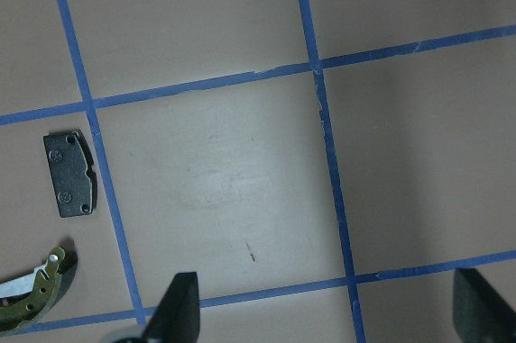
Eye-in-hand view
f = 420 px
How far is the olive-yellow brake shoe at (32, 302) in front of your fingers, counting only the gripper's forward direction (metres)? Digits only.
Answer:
0.273
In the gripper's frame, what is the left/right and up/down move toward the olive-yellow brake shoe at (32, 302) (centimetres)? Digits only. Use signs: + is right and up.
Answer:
(-29.6, -16.3)
